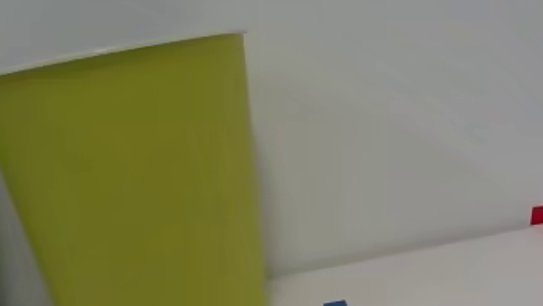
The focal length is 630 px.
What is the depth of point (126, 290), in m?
0.426
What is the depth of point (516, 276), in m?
0.524
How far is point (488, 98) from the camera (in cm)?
59.1
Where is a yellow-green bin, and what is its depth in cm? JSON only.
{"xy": [140, 201], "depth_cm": 40.6}
